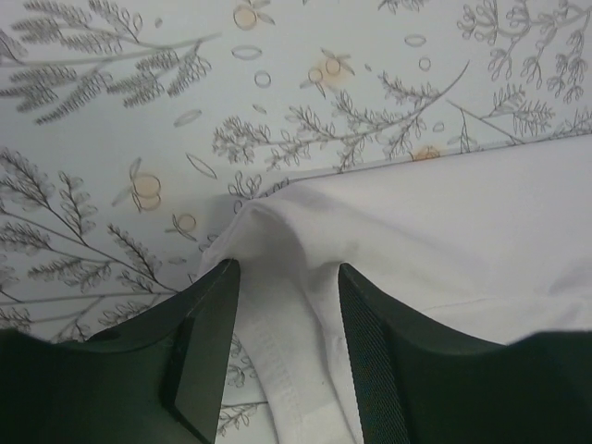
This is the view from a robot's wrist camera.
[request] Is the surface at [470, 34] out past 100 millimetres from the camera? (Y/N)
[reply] Y
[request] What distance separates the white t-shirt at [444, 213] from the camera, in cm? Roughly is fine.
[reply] Approx. 18 centimetres
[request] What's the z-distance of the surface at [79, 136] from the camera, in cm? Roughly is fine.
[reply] Approx. 12 centimetres
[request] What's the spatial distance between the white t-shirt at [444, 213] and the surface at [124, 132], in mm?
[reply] Approx. 150 millimetres
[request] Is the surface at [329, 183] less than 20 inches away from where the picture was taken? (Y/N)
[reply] Y
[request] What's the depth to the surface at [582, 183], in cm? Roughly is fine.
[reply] Approx. 21 centimetres
